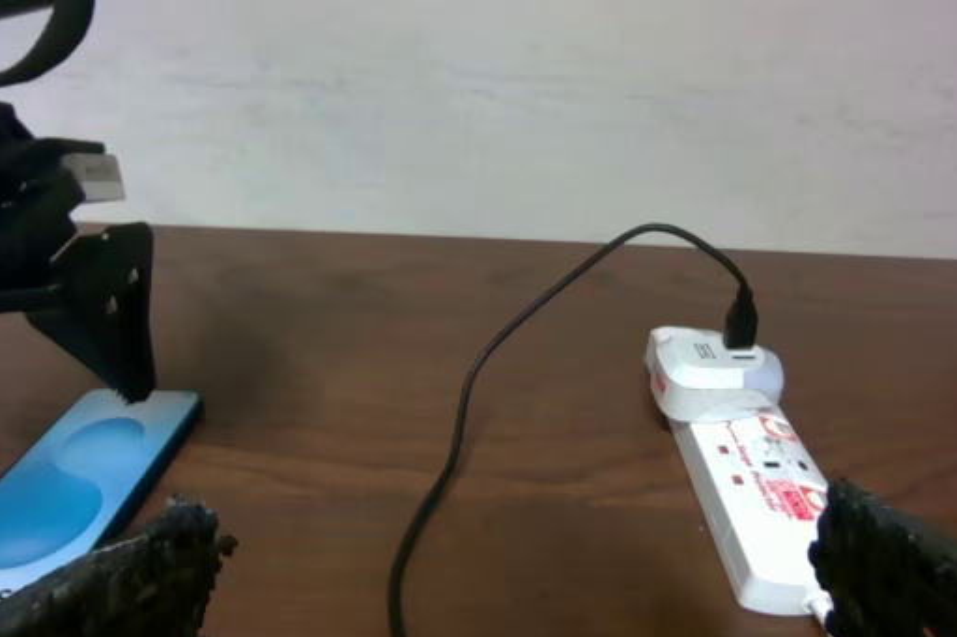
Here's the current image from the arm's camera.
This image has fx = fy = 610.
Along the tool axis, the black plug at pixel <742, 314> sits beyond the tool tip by 237 millimetres.
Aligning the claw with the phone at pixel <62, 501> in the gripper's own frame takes 214 millimetres to the left and 125 millimetres down.
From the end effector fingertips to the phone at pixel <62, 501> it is 295 millimetres.
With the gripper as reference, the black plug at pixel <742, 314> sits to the right.
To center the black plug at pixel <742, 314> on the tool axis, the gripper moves 133 millimetres to the right and 58 millimetres down.
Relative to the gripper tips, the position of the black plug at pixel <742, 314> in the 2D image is higher.
